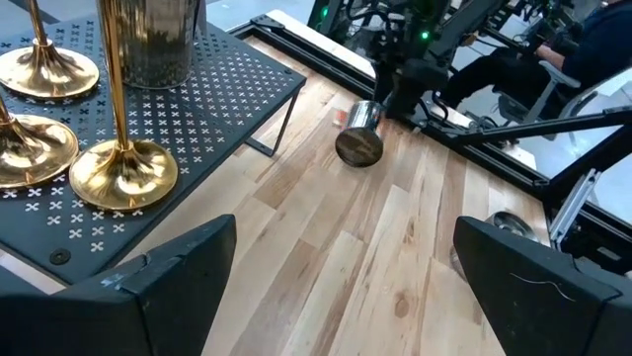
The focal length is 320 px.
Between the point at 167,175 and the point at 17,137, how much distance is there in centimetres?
8.8

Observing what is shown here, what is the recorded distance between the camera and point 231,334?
312 mm

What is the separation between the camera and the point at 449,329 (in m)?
0.402

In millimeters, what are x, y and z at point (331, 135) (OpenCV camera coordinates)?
(23, -81, 578)

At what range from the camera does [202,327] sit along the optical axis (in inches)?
3.29

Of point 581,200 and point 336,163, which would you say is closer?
point 336,163

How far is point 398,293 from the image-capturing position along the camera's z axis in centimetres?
41.0

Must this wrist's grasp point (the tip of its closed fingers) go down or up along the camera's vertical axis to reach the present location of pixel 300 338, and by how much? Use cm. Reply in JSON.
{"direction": "down", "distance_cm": 14.5}

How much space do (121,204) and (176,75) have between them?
0.485ft

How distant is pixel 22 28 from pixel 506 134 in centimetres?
75.9

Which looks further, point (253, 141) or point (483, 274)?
point (253, 141)

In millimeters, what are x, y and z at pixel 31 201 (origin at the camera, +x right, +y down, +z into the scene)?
(-177, 13, 195)

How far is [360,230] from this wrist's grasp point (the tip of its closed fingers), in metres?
0.354

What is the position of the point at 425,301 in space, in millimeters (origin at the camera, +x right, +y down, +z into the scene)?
(140, 157, 416)

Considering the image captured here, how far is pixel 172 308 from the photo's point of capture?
2.72 inches

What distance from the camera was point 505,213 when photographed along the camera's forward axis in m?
0.453

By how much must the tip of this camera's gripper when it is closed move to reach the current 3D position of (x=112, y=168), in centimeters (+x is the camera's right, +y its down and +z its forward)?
(-14.8, -2.7, 10.2)

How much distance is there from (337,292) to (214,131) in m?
0.231

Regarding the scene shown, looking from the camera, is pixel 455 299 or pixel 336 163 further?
pixel 336 163

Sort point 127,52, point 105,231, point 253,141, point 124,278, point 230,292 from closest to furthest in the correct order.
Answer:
point 124,278 < point 105,231 < point 127,52 < point 230,292 < point 253,141

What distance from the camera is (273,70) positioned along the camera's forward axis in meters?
0.383

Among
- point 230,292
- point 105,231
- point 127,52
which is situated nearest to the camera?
point 105,231

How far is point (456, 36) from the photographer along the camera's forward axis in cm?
52.8

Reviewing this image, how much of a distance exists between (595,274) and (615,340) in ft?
0.047

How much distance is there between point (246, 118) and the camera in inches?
12.35

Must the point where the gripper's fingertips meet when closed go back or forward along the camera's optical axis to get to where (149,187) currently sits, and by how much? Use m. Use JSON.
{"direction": "forward", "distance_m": 0.110}

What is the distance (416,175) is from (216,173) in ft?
1.176
